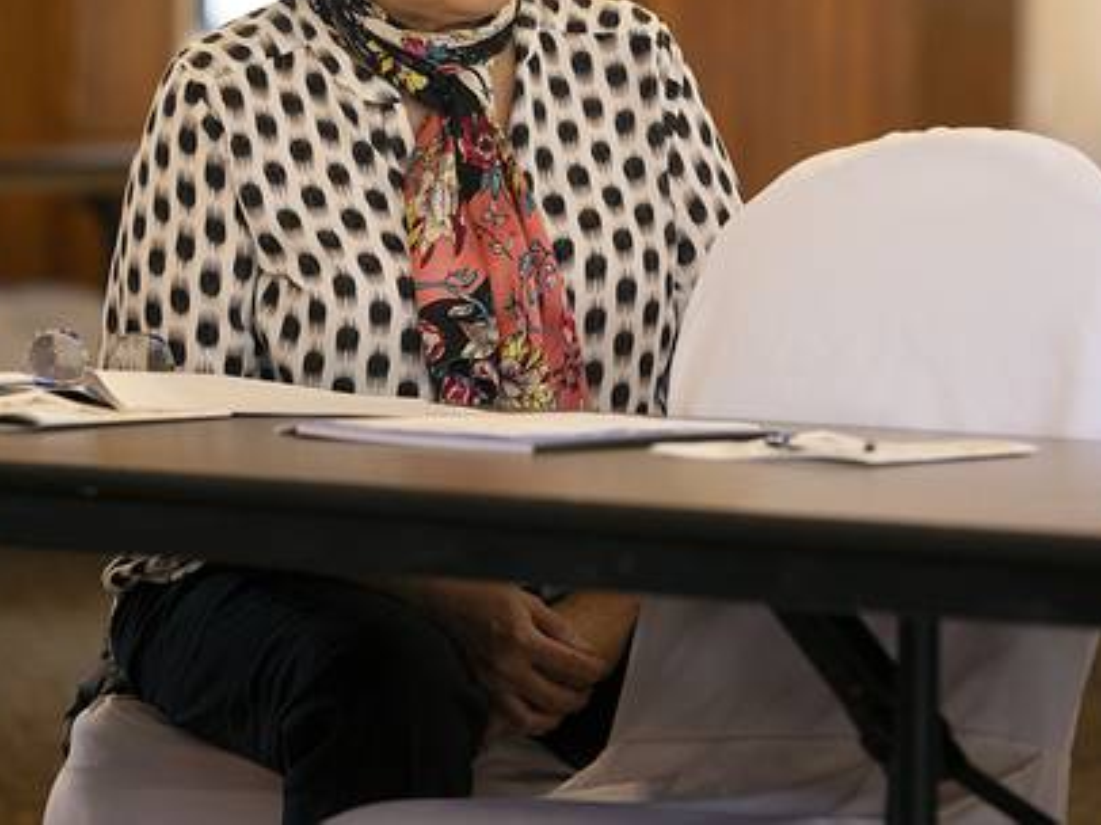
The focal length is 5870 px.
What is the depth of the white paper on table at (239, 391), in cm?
420.5
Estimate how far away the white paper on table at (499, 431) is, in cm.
382.4
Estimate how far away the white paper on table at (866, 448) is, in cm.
369.8
